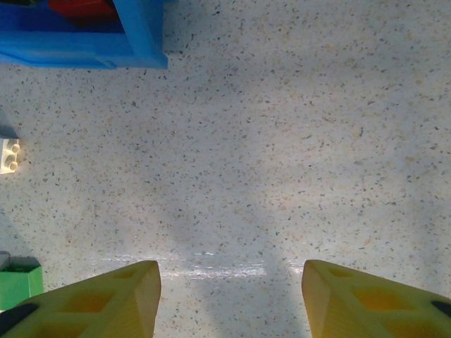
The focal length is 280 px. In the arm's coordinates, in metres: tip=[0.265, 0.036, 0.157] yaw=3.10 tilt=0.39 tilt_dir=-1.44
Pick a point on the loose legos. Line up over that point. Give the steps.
Loose legos: at (10, 156)
Spot straight below the gripper: (241, 199)
Offset right in the picture ≈ -0.207 m
Offset up in the picture ≈ 0.038 m
Picture right, in the arm's axes = (cos(yaw), sin(yaw)) = (cos(3.10), sin(3.10)) = (-0.999, 0.042)
Picture up, in the arm's axes = (-sin(yaw), cos(yaw)) = (-0.042, -0.999)
Move = offset right × picture right + offset up × picture up = -0.207 × (-0.999, 0.042) + 0.038 × (-0.042, -0.999) = (0.205, -0.047) m
New position = tip + move = (0.265, 0.036) + (0.205, -0.047) = (0.470, -0.011) m
Distance to move = √(0.205² + (-0.047)²) = 0.210 m
Lined up already (within 0.02 m)? 0.210 ≥ 0.02, so no
